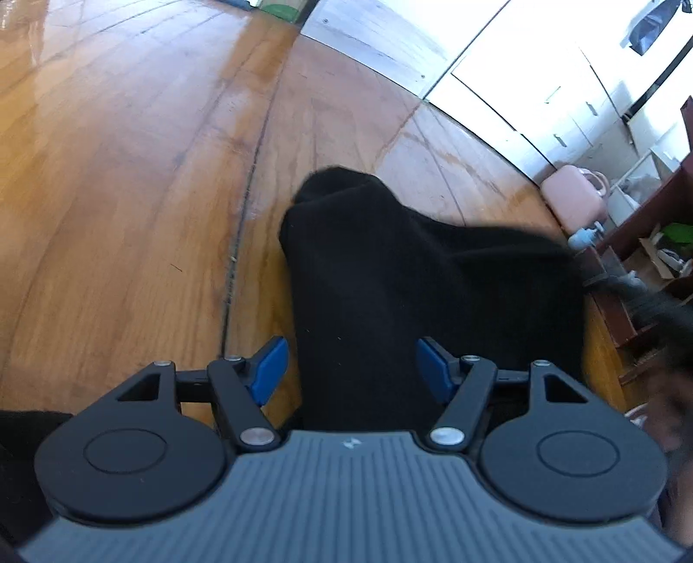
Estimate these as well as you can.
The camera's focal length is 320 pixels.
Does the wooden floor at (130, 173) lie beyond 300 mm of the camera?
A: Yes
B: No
B

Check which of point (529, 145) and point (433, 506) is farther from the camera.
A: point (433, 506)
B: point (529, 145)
B

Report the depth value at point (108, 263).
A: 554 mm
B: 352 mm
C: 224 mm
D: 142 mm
D

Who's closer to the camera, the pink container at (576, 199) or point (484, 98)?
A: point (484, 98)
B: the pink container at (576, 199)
A

